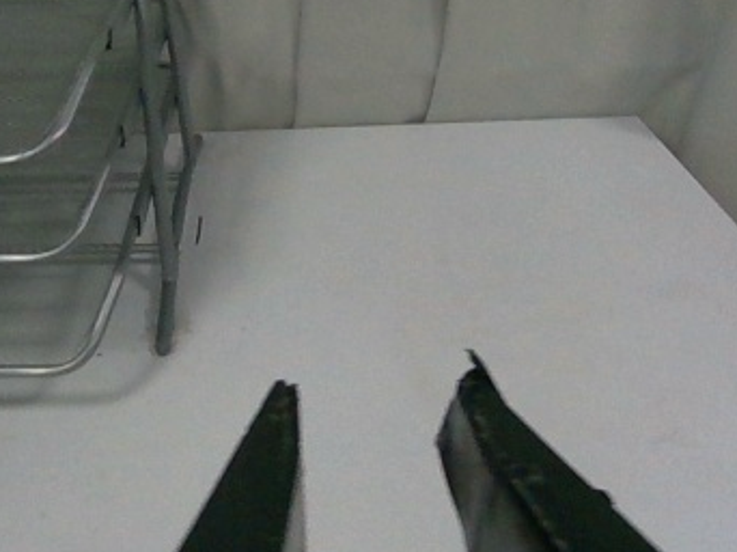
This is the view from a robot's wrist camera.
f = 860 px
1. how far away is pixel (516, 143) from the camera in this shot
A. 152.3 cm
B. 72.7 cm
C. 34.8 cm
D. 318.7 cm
B
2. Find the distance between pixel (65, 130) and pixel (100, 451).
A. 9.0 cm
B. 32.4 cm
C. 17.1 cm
C
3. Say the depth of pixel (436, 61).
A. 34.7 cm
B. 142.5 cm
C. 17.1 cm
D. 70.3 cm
D
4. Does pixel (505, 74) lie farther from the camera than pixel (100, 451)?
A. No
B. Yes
B
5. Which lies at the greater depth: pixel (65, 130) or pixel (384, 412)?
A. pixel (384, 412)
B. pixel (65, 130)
A
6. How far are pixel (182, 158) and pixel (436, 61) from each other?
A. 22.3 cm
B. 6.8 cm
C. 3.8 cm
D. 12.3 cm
A
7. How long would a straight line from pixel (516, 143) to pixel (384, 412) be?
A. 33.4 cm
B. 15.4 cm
A
